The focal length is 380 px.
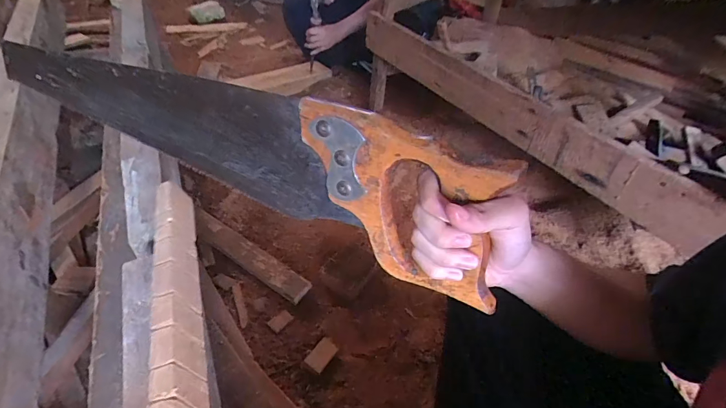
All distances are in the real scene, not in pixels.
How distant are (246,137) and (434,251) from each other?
18.9 centimetres

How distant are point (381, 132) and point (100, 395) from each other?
1.364 ft

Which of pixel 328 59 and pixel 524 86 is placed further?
pixel 328 59

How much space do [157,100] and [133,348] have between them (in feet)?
0.76

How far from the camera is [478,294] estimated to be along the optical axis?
29.3cm

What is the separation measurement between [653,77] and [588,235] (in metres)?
1.17

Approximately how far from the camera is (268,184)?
34.4 cm

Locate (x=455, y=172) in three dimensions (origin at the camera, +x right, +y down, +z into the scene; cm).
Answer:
(6.4, -2.2, 26.5)

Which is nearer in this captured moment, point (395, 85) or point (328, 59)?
point (395, 85)

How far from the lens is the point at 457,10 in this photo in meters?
1.88

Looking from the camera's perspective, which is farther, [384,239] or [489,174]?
[384,239]

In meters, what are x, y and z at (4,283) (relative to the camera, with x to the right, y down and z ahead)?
(-0.427, 0.094, 0.457)

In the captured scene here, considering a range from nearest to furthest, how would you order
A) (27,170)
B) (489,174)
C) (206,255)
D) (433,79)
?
(489,174) → (27,170) → (206,255) → (433,79)

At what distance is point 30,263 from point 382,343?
0.60 meters

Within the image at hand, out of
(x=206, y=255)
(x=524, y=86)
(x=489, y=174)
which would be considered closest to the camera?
(x=489, y=174)

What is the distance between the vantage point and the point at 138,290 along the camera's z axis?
0.39 meters

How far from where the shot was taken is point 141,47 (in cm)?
87.1

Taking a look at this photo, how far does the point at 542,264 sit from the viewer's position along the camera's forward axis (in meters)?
0.31

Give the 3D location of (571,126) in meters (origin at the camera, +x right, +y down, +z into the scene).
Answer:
(0.413, -0.154, 0.757)

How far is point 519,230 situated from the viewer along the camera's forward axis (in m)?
0.27

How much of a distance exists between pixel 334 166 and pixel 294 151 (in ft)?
0.14

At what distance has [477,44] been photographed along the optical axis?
1.38 metres

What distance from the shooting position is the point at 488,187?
0.26m
